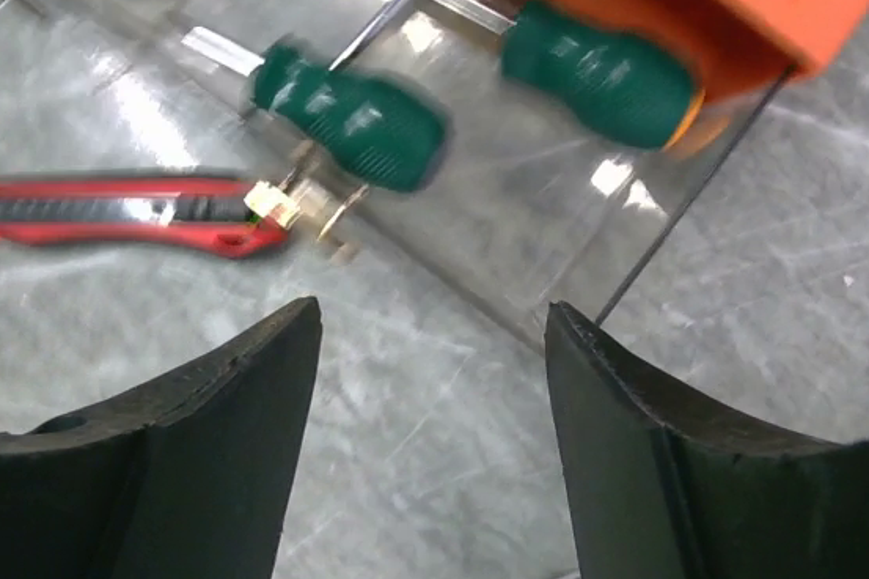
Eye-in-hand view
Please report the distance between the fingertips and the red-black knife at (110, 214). 7.5 inches
